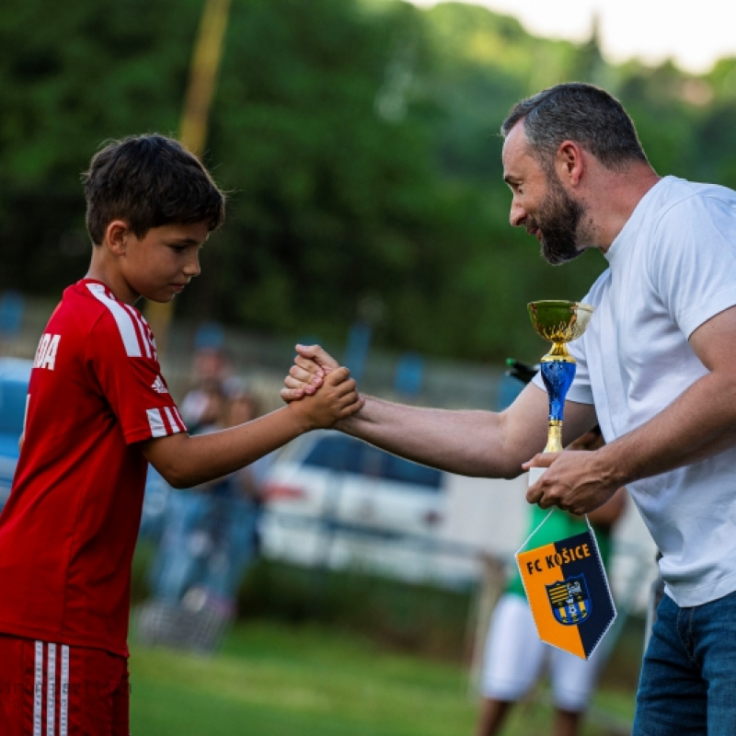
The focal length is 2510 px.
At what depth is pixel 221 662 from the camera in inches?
724

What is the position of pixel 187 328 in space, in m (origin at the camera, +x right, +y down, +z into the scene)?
(-3.66, -0.79, 50.87)

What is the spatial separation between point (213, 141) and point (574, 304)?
182ft

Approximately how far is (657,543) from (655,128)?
71815 mm

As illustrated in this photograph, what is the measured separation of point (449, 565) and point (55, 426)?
1748 centimetres

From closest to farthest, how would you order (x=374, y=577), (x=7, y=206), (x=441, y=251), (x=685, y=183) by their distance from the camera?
(x=685, y=183) < (x=374, y=577) < (x=7, y=206) < (x=441, y=251)

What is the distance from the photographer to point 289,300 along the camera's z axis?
2557 inches

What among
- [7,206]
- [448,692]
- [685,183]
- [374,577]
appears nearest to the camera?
[685,183]

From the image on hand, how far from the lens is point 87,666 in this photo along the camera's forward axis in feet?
19.5

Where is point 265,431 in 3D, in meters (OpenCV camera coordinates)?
(-0.26, 0.16, 6.27)

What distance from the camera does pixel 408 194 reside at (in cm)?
6687

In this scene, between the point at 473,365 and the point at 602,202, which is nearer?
the point at 602,202

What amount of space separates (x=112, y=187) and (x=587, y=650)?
166cm

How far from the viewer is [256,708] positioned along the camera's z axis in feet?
50.3

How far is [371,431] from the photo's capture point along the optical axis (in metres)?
7.26

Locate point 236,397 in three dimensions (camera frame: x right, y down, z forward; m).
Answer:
(-1.01, 0.23, 19.33)

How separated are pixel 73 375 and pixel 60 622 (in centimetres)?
59

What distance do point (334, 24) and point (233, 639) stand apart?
4921 cm

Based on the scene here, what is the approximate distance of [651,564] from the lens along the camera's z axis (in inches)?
724

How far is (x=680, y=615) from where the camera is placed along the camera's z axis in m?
6.07

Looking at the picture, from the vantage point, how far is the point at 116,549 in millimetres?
6094

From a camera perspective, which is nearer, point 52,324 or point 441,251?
point 52,324

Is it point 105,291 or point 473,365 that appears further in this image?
point 473,365
